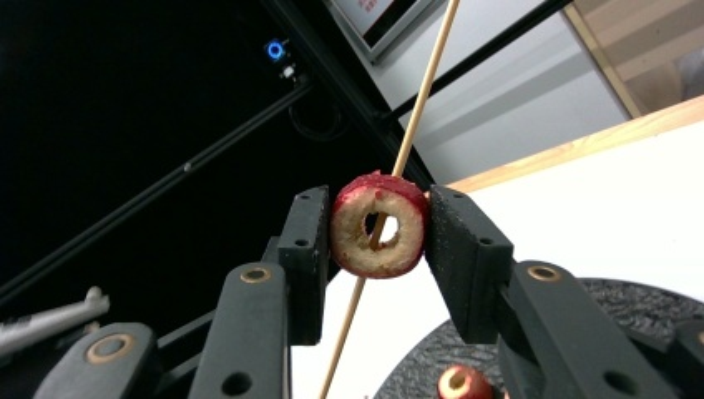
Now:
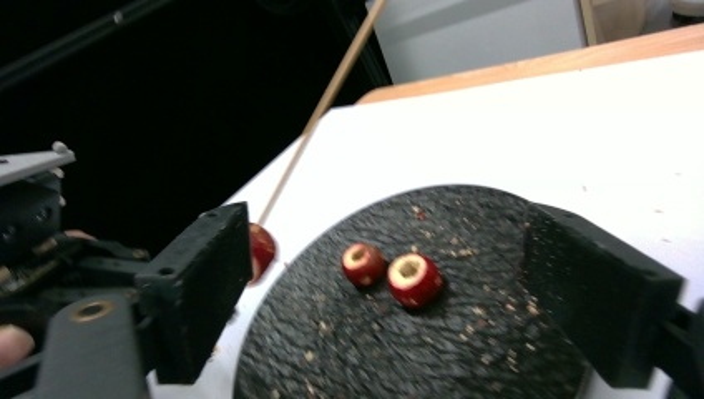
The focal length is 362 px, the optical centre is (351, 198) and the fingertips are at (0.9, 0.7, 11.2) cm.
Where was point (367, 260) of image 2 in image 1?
[469, 386]
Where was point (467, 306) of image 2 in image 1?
out of view
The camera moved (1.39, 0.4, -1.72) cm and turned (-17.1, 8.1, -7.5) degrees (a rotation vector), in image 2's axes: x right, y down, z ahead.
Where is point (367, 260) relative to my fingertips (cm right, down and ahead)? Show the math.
In image 1: (469, 386)
Lens distortion: small
Corrected for the turn = (469, 386) rotated by (17.1, -8.1, 7.5) degrees = (390, 269)
Parallax in x = 390 - 367 = 23 px
Pixels from centre = 390 - 351 = 39 px
Depth = (focal length * move right - pixels from centre * move ahead) / parallax = (362 * 1.39 - 39 * (-1.72)) / 23 = (503.18 - (-67.08)) / 23 = 570.26 / 23 = 24.8 cm
Right of the camera = (x - centre x) * depth / focal length = (367 - 351) * 24.8 / 362 = 1.1 cm
Down from the camera = (y - centre y) * depth / focal length = (260 - 198) * 24.8 / 362 = 4.2 cm
From the fingertips = (right, down, depth) - fingertips = (1.1, 4.2, 24.8) - (0.9, 0.7, 11.2) = (0.2, 3.5, 13.6) cm
Between the fingers? no
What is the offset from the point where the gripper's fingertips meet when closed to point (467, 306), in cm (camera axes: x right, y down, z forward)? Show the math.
In image 1: out of view, so can't triangulate
Depth by eye: about 19.3 cm
Right of the camera = (x - centre x) * depth / focal length = (467 - 351) * 19.3 / 362 = 6.2 cm
Down from the camera = (y - centre y) * depth / focal length = (306 - 198) * 19.3 / 362 = 5.8 cm
From the fingertips = (right, down, depth) - fingertips = (6.2, 5.8, 19.3) - (0.9, 0.7, 11.2) = (5.3, 5.1, 8.1) cm
Between the fingers? no
